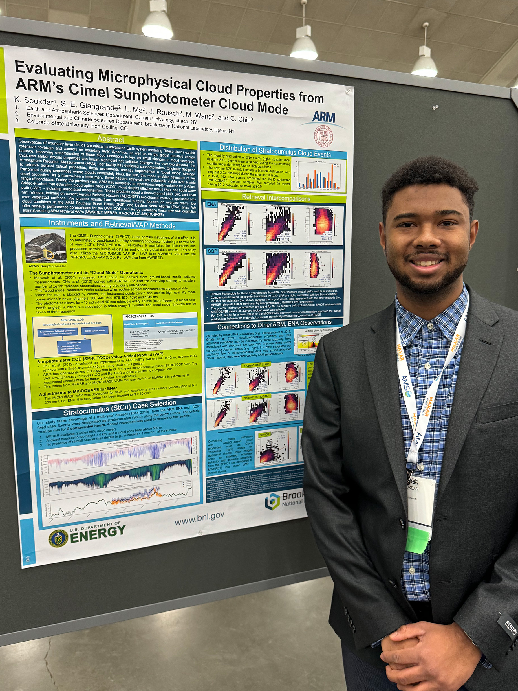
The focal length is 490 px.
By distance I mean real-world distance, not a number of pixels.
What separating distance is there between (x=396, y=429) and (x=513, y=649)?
0.56 meters

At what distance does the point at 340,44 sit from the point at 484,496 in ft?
24.6

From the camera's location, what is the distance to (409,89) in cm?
152

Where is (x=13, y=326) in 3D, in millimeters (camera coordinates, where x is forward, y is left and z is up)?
(1247, 625, 50)

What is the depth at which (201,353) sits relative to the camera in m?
1.42

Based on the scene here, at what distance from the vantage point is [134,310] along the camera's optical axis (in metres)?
1.34

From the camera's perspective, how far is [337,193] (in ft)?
4.88

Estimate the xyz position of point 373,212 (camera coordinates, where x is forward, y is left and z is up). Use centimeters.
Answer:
(153, -36, 42)

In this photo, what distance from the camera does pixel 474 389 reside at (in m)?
1.09

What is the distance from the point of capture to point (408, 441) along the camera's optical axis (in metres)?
1.16

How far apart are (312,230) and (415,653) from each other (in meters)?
1.12

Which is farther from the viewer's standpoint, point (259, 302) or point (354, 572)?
point (259, 302)

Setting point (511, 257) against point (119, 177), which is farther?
point (511, 257)

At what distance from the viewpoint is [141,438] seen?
1.40 metres

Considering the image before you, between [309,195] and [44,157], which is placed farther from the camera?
[309,195]

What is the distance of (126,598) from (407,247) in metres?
1.26

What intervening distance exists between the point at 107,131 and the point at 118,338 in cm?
54

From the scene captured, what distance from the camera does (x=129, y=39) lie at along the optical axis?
4.09ft

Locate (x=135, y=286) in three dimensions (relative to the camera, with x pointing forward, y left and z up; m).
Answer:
(1.34, 0.34, 0.16)

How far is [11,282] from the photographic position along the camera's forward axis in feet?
4.05

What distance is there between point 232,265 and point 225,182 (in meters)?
0.24
